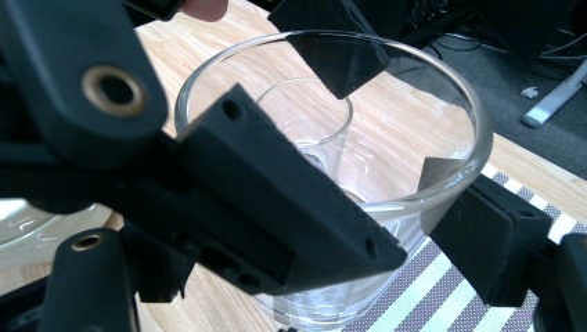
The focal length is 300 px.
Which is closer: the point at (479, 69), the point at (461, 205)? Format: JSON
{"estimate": "point at (461, 205)"}

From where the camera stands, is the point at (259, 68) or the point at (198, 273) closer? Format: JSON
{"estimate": "point at (259, 68)"}

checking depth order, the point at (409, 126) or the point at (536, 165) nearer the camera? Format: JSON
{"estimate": "point at (409, 126)"}

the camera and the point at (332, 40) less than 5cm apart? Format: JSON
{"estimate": false}

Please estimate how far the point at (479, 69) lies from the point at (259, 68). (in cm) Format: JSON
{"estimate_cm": 167.1}

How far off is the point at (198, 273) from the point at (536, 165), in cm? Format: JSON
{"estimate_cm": 31.9}

